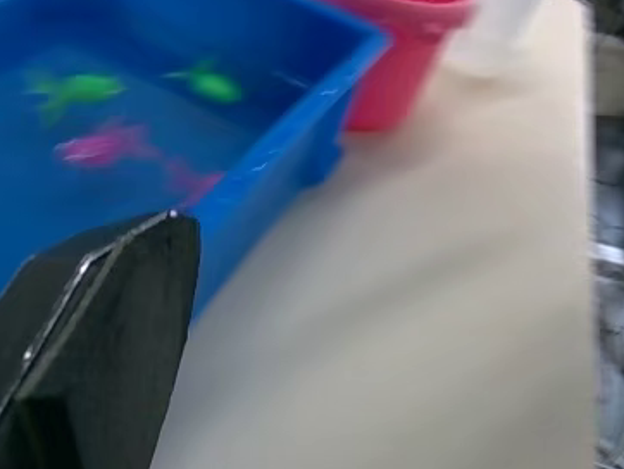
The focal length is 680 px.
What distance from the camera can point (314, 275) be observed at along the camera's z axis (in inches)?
11.05

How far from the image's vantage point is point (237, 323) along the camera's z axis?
0.825ft

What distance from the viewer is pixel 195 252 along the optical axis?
99 mm

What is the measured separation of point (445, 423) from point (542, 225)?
15.6 centimetres

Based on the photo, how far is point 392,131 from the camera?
38.7cm

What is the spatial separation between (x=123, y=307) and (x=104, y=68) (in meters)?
0.292

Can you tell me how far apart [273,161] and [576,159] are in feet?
0.880

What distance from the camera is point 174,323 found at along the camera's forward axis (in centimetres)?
9.1

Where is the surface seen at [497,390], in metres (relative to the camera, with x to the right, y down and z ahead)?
(0.073, 0.061, 0.260)

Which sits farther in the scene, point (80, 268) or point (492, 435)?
point (492, 435)

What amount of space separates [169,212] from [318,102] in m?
0.177

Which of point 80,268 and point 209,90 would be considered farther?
point 209,90

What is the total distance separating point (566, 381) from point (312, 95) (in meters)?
0.156

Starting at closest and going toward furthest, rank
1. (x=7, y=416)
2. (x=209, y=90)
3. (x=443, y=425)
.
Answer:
1. (x=7, y=416)
2. (x=443, y=425)
3. (x=209, y=90)

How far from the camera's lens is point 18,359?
0.061 meters

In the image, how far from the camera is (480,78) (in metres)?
0.470

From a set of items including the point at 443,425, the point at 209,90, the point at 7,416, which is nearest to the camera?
the point at 7,416

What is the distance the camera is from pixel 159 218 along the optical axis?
84mm

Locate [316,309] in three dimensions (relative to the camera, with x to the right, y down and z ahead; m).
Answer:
(0.002, 0.029, 0.267)

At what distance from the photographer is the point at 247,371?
237mm

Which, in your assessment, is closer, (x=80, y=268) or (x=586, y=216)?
(x=80, y=268)

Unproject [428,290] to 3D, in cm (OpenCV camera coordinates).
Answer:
(5.1, 2.5, 29.3)

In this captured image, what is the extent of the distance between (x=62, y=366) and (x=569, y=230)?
341 mm
